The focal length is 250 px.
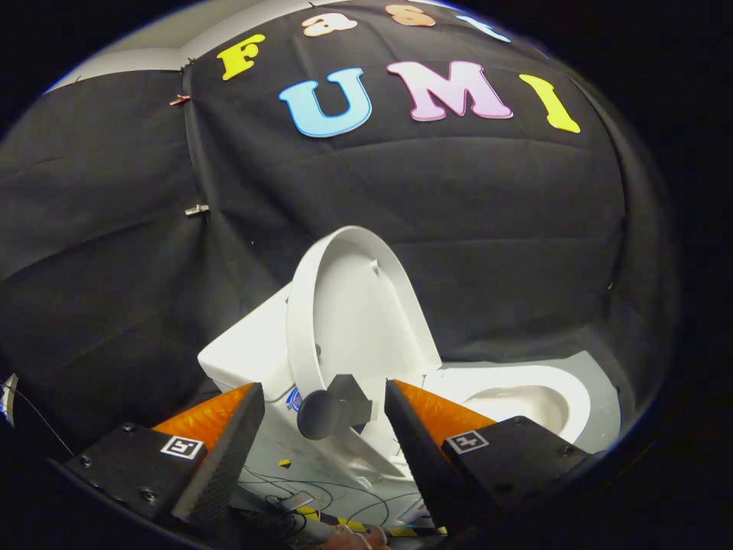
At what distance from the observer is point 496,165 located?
2.185 ft

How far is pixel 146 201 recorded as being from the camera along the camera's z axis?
0.72m

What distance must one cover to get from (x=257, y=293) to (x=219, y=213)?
0.50m

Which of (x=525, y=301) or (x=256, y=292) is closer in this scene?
(x=525, y=301)

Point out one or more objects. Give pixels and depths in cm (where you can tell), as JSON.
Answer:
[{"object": "white toilet", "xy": [246, 355], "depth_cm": 21.8}, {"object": "toilet lid", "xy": [356, 310]}, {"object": "bowl", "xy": [529, 401]}, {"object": "black cloth wall", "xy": [82, 253]}, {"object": "dark grey knob", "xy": [334, 409]}, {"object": "pale floor", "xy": [601, 382]}]

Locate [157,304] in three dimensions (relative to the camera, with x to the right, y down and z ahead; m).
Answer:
(-0.906, 0.141, 0.811)

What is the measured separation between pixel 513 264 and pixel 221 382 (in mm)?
919

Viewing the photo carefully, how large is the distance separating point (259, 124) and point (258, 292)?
920mm

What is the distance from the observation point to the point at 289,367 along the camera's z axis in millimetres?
210

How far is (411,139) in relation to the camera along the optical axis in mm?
705

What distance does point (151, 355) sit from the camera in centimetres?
75.6

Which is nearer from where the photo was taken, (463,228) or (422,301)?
(463,228)

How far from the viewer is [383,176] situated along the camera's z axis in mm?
787

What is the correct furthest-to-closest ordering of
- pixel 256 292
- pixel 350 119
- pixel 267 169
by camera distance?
pixel 256 292 → pixel 267 169 → pixel 350 119

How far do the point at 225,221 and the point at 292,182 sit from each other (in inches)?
16.78

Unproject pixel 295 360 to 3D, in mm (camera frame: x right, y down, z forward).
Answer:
(-59, 85, 199)

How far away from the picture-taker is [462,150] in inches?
26.65

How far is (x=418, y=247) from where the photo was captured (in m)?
0.87
